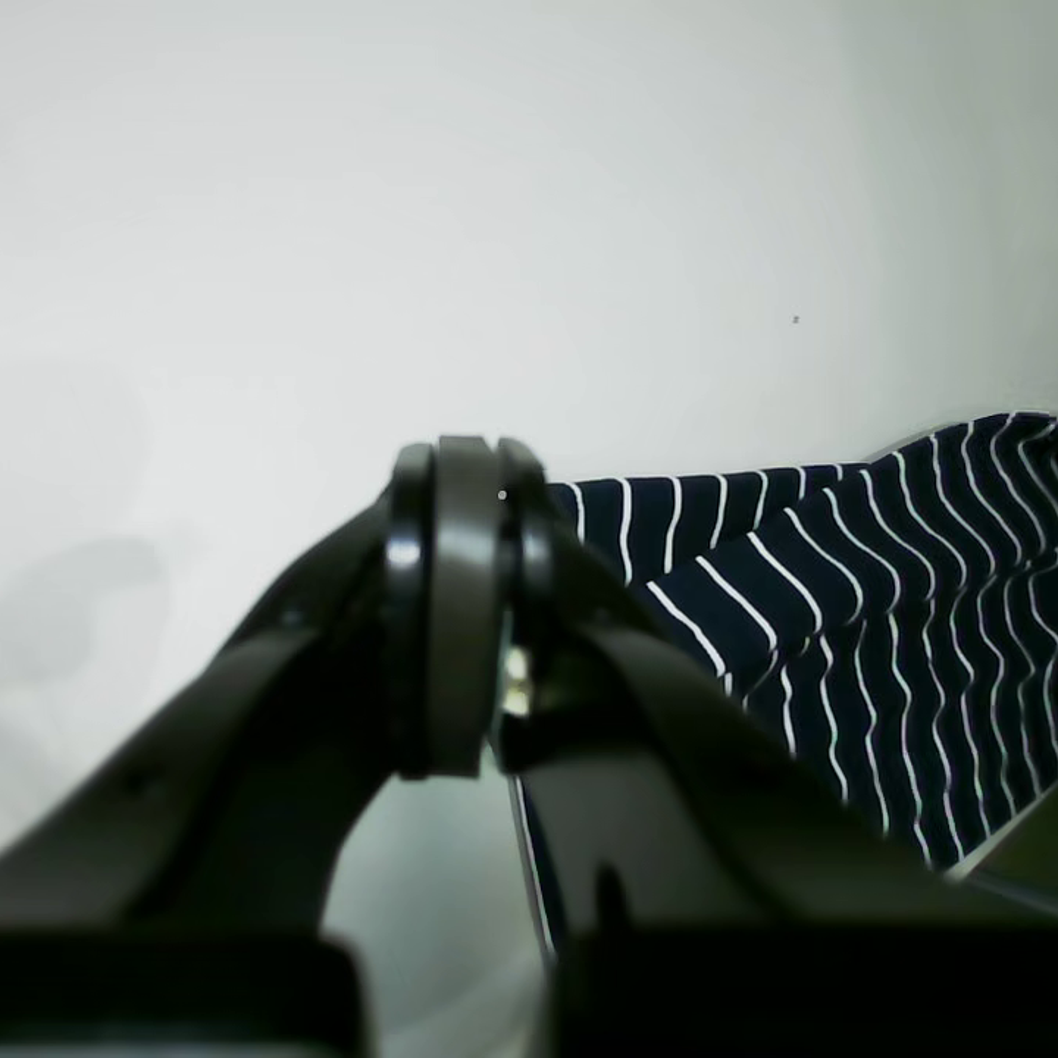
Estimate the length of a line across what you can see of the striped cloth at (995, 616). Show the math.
Actual span ≈ 21.0 cm
Edge pixels: (958, 425), (1032, 803)
Apparent span = sqrt((1032 - 958)^2 + (803 - 425)^2) = 385 px
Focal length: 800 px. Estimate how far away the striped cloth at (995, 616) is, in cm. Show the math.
Distance = focal length * actual span / apparent span = 800 * 21.0 / 385 = 43.6 cm
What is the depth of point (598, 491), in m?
0.297
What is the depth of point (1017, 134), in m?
0.458
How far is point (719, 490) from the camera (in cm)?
32.7
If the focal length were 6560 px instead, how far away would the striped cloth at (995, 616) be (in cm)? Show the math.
Distance = focal length * actual span / apparent span = 6560 * 21.0 / 385 = 357.8 cm
